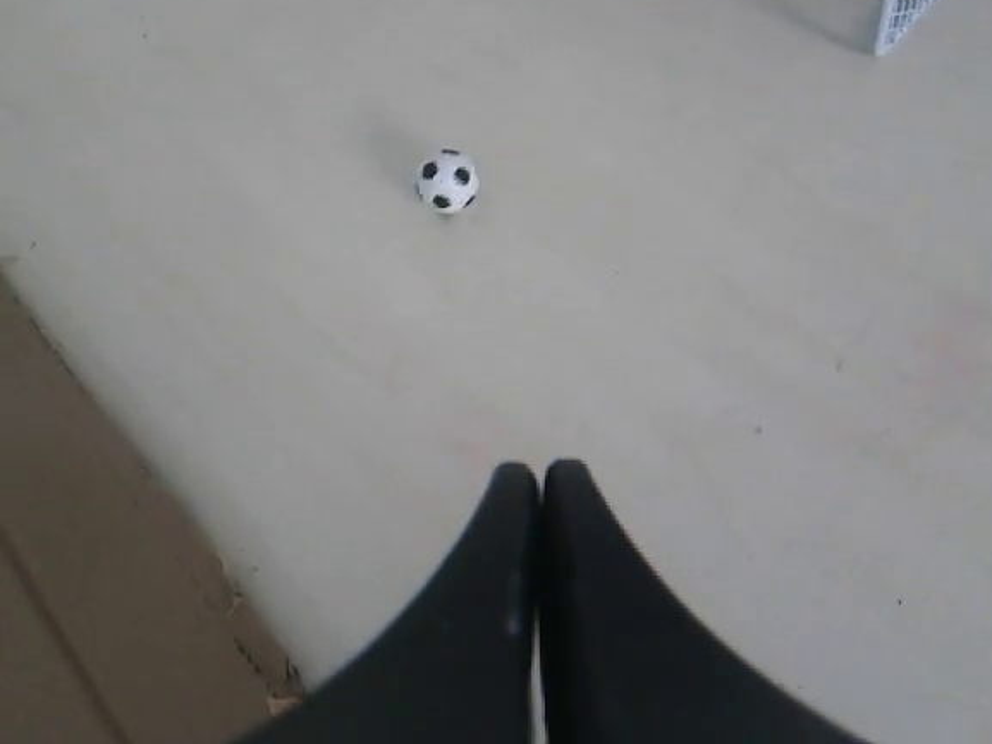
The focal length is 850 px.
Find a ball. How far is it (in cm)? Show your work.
Pixel: (449, 184)
Edges: (434, 155), (462, 210)
Apparent span = √((462 - 434)² + (210 - 155)²) = 62 px
Real span ≈ 3.4 cm
Distance = focal length · real span / apparent span = 850 · 3.4 / 62 = 46.6 cm
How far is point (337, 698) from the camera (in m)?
0.064
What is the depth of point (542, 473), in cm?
37.0
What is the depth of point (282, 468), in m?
0.424
